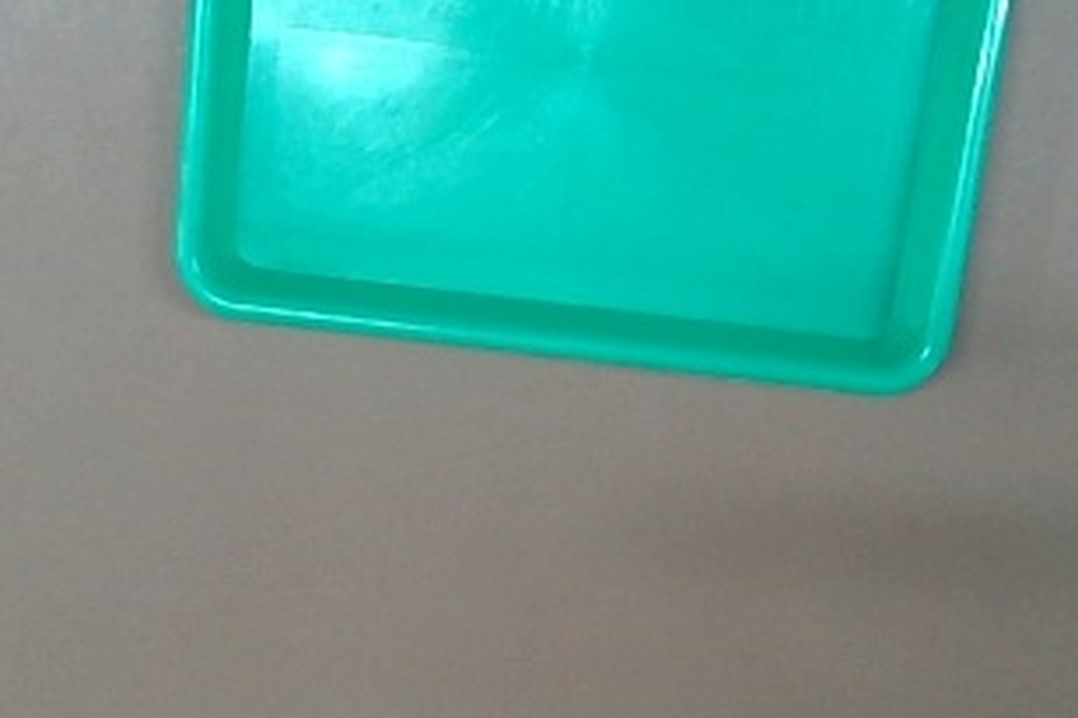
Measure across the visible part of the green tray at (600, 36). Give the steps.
Real span ≈ 33.5 cm
Edge pixels: (193, 3), (993, 92)
Apparent span = √((993 − 193)² + (92 − 3)²) = 805 px
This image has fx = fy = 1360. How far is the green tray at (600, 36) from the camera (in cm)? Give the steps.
Depth = focal length × real span / apparent span = 1360 × 33.5 / 805 = 56.6 cm
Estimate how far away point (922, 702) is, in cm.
64.4
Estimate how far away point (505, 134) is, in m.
0.593
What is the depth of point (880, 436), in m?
0.617
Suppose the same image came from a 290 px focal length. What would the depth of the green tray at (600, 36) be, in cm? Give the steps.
Depth = focal length × real span / apparent span = 290 × 33.5 / 805 = 12.1 cm
